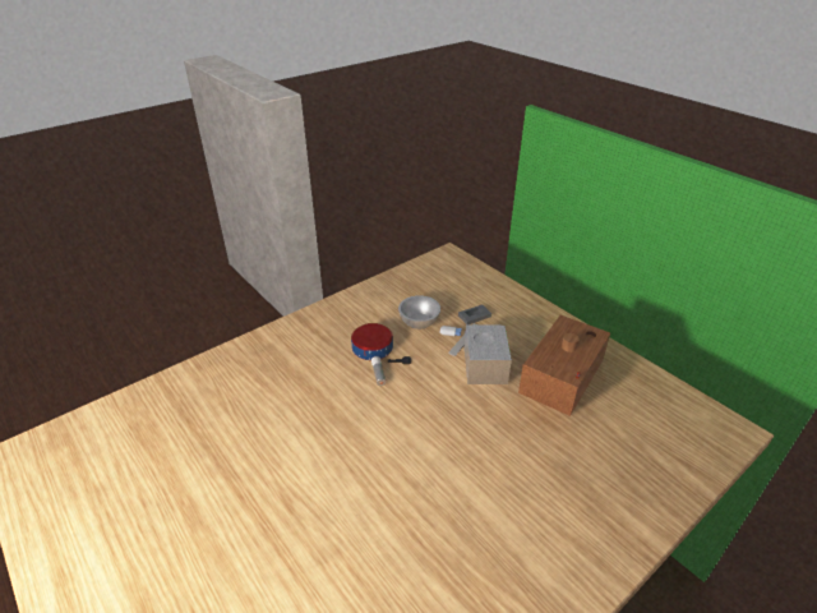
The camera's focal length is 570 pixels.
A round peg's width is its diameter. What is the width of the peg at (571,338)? 2.8 centimeters
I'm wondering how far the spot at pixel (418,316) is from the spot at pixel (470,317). 11.5 centimeters
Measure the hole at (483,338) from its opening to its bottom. 0.6 centimeters
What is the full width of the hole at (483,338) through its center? 3.9 centimeters
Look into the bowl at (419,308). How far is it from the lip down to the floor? 3.4 centimeters
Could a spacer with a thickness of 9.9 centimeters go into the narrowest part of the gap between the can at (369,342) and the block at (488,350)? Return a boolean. True
